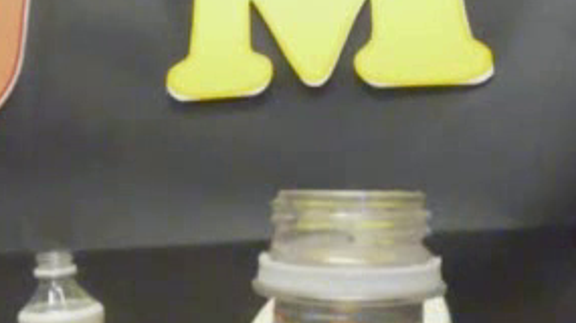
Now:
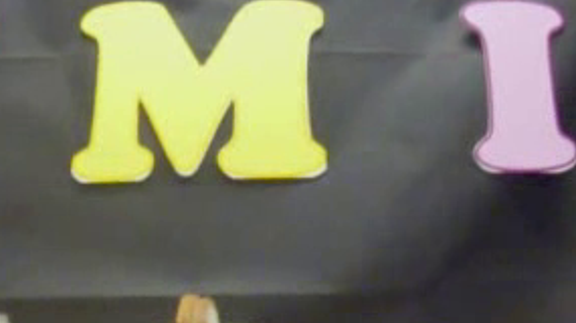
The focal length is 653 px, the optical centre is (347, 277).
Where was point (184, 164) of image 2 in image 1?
[313, 72]
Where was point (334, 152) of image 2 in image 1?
[500, 53]
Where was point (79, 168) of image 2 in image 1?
[178, 83]
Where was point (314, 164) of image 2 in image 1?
[478, 67]
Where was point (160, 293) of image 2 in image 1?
hidden
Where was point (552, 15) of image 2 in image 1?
out of view
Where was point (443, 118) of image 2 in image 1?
out of view
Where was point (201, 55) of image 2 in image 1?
out of view
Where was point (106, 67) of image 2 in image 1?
out of view
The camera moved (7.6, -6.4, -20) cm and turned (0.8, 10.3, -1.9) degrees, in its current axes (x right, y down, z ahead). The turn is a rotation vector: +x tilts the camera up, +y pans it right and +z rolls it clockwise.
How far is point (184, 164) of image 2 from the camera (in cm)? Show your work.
In image 1: (313, 72)
Lens distortion: too large to triangulate
Estimated depth ~ 82.1 cm
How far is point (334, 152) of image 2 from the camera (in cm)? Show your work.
In image 1: (500, 53)
Lens distortion: too large to triangulate
Estimated depth ~ 85.3 cm
